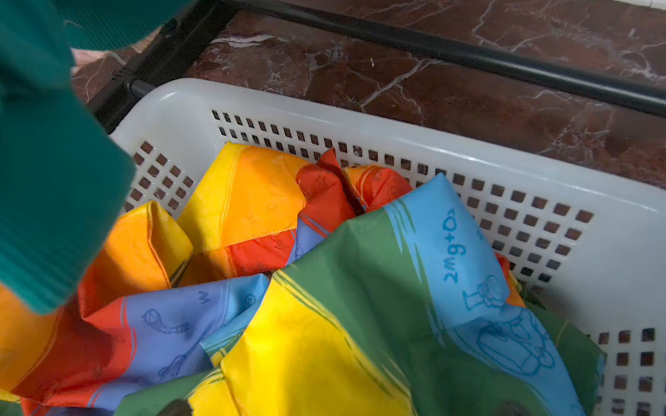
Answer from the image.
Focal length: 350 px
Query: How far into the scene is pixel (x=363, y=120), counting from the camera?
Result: That's 21.0 centimeters.
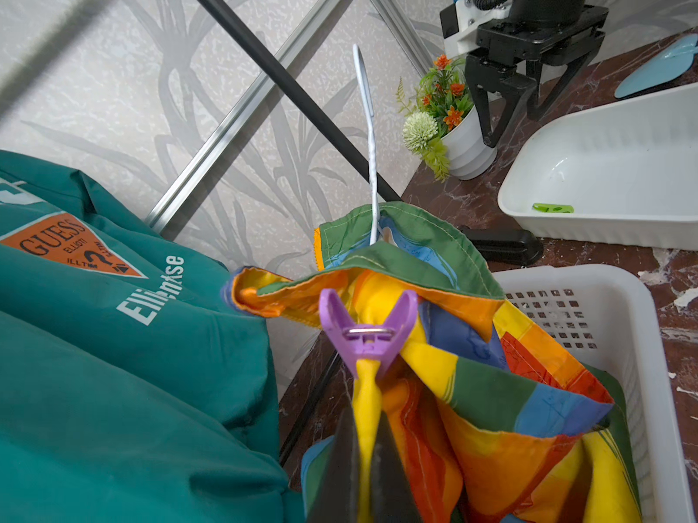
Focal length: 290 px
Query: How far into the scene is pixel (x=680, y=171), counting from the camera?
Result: That's 30.2 centimeters.
